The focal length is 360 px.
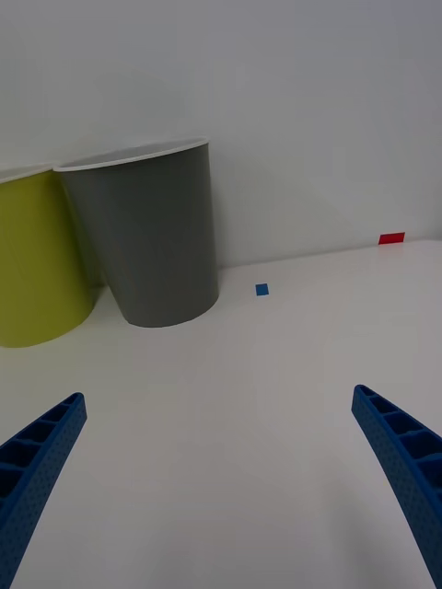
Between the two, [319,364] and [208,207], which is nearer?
[319,364]

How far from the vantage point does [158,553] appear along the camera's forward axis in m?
0.248

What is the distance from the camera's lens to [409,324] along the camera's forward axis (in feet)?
1.428

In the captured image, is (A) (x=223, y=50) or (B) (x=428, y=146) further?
(B) (x=428, y=146)

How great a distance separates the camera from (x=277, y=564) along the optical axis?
0.231 meters

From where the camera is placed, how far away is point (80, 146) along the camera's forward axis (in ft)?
1.845

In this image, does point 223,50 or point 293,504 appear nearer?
point 293,504

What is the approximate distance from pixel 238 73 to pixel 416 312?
41.3 cm

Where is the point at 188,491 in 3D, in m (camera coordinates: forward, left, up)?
(0.286, 0.023, -0.155)

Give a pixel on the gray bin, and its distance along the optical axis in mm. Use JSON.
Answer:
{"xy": [151, 239], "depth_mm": 443}

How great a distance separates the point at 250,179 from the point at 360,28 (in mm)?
249

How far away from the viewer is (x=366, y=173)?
592 millimetres

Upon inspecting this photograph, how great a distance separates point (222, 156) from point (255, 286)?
0.213 m

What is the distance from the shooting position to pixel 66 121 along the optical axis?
544mm

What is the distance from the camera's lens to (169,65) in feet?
1.673

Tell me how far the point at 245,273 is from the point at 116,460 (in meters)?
0.386

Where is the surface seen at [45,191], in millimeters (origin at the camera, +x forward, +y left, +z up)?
(463, 221, 136)

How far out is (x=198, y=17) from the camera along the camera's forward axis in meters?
0.483
